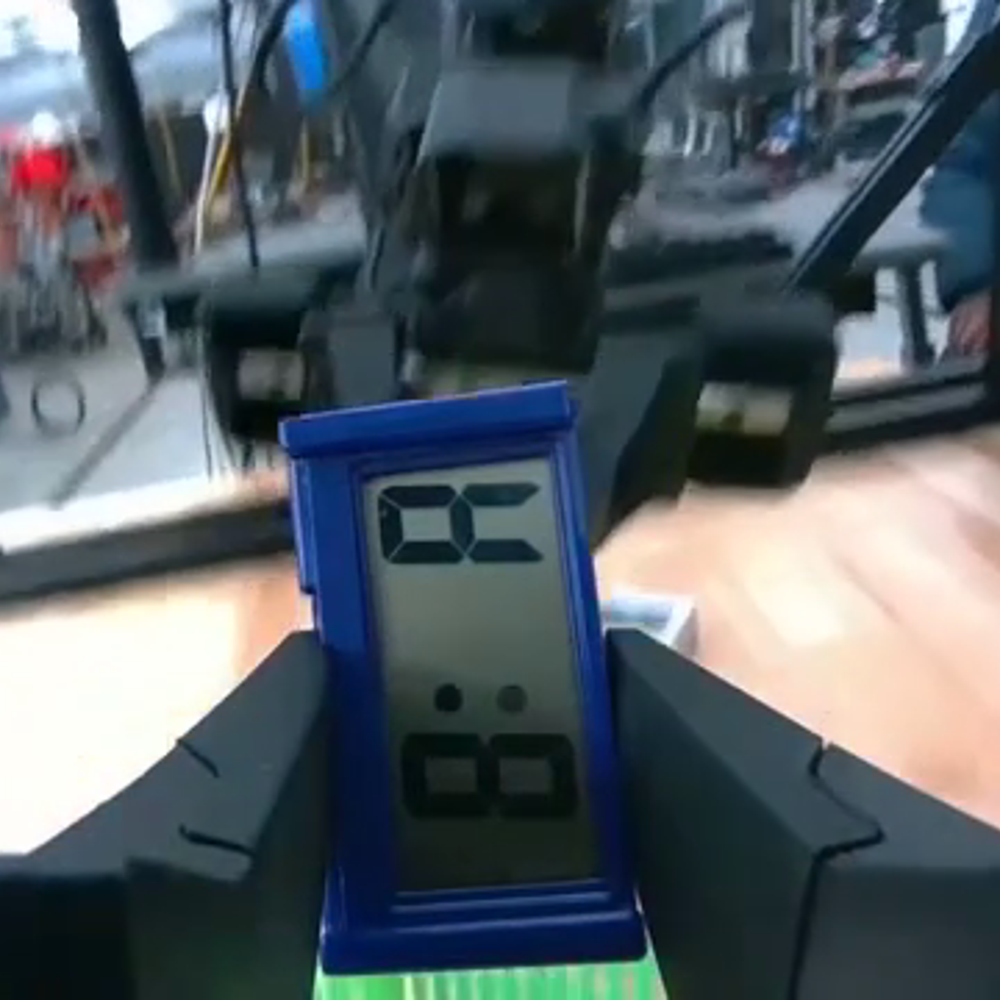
Grasp planning: width of the grey display near 465,526? Round it.
=> approx. 2cm
How far away from the viewer does the grey display near 465,526 sit? Round it.
=> approx. 9cm
Compute the real length of the grey display near 465,526. Round it.
=> approx. 4cm
How far is the blue clock near 479,876 located from the grey display near 465,526? Round it.
=> approx. 4cm
Tell me the distance from the viewpoint to the blue clock near 479,876. Round it.
=> approx. 9cm
